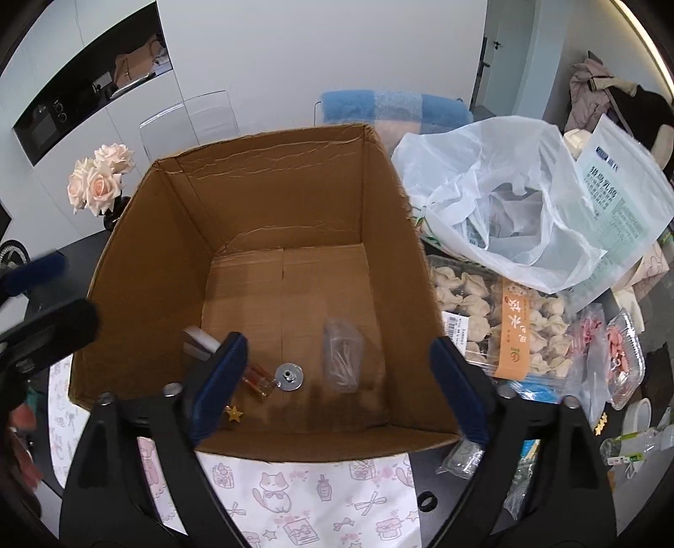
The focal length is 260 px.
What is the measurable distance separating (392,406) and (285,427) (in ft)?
0.430

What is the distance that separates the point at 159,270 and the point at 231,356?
0.239 metres

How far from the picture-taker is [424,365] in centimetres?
15.1

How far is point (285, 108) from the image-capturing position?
98.9cm

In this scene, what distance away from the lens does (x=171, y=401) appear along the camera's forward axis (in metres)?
0.062

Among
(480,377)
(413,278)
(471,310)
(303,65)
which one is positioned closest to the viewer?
(480,377)

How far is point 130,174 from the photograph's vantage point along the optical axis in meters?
0.936

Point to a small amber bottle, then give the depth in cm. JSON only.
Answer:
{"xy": [257, 380], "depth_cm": 28.8}

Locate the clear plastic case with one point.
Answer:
(343, 361)

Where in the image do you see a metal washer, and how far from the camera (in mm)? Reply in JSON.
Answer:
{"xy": [290, 374], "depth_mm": 302}

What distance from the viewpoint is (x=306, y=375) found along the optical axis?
303 millimetres

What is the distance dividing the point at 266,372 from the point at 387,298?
0.179m

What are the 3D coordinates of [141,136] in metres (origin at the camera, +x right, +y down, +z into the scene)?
(-0.954, -0.642, 0.876)

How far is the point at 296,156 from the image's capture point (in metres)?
0.275

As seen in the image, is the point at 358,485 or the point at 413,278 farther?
the point at 358,485

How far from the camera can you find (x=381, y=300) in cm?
29.7

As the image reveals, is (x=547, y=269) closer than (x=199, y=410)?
No

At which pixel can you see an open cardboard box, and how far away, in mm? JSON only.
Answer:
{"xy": [274, 190], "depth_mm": 316}

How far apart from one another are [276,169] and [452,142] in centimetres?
35.4

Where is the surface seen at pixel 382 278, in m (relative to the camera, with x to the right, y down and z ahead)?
(0.050, 0.011, 0.284)

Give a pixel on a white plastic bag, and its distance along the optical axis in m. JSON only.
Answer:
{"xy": [497, 202], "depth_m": 0.392}

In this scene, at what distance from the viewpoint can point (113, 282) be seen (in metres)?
0.176
